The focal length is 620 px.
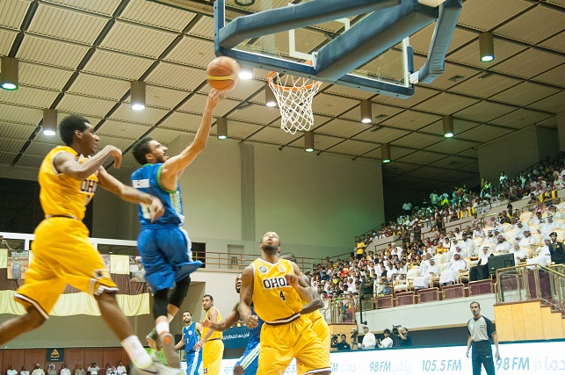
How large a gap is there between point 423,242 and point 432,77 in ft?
60.4

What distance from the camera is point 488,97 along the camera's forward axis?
25.9m

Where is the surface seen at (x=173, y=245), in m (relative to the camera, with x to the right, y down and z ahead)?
(-0.93, 0.50, 5.32)

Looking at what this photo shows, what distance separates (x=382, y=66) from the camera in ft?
29.0

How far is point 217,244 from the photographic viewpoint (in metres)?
29.6

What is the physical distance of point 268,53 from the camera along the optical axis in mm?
8840

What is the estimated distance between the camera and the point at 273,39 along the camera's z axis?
350 inches

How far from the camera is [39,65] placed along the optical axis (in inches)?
842

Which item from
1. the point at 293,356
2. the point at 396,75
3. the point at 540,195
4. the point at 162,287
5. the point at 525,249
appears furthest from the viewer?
the point at 540,195

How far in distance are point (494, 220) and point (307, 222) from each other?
12.2 metres

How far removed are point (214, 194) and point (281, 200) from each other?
3.78m

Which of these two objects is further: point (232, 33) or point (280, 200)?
point (280, 200)

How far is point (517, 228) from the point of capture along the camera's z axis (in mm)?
20117

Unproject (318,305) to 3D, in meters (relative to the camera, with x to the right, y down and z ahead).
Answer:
(0.40, 1.29, 6.80)

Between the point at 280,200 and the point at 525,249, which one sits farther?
the point at 280,200

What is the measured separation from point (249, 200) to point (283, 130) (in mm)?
4650

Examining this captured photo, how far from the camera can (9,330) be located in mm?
4441

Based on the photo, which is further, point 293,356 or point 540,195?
point 540,195

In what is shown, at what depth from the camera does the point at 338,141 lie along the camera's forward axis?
3103 cm

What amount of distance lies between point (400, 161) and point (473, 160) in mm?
4186

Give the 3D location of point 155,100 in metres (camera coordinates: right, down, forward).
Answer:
(-5.01, -3.44, 24.79)

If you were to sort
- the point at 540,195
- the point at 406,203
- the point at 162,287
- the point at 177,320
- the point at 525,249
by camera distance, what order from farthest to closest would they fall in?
the point at 406,203, the point at 177,320, the point at 540,195, the point at 525,249, the point at 162,287

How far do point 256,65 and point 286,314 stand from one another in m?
3.62
